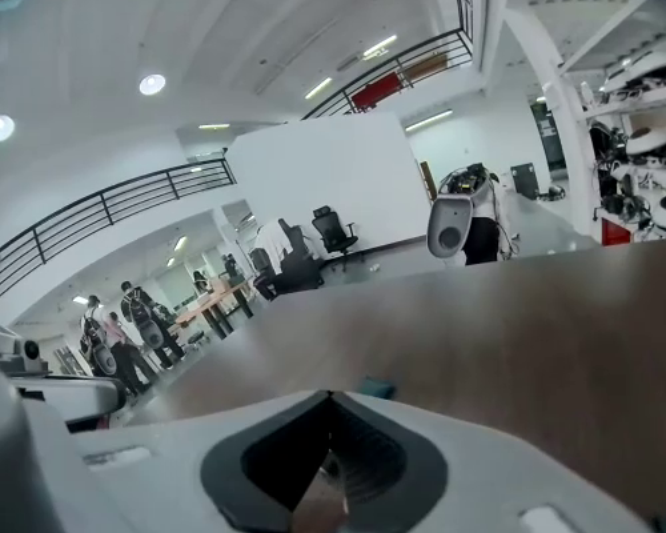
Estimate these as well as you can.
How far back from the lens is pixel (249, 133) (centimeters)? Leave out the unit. 375.9
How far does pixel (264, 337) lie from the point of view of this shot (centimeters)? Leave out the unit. 43.9
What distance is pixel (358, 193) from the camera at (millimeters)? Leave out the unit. 3328
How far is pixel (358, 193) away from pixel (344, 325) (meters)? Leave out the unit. 3.291
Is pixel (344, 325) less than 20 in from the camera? yep
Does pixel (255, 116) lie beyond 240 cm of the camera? yep
